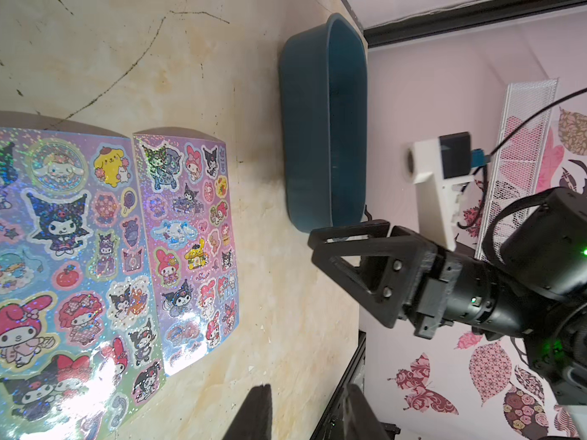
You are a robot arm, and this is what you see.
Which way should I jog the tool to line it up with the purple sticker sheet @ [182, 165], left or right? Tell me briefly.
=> Confirmed: left.
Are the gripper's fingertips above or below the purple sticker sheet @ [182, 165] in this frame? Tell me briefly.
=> In the frame, the gripper's fingertips are below the purple sticker sheet @ [182, 165].
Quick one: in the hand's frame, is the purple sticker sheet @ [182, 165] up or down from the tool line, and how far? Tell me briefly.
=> 42 mm up in the wrist view.
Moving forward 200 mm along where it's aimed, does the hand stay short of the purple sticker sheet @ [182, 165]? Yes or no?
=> No
